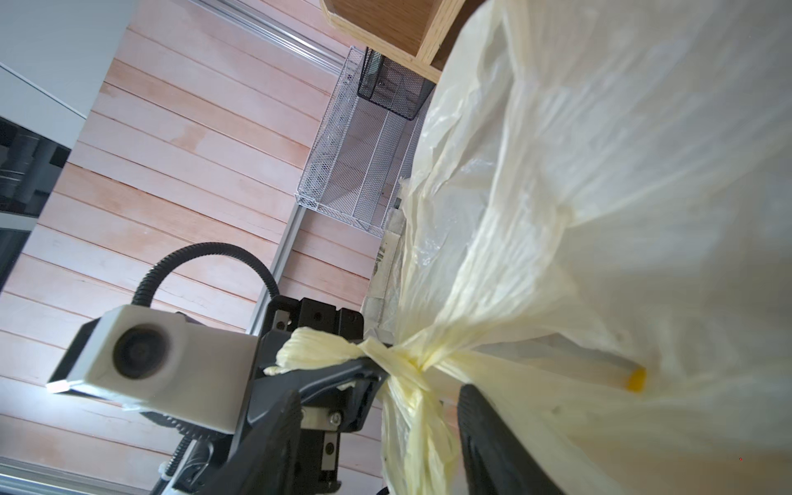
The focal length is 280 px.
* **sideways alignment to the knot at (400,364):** right 1 cm
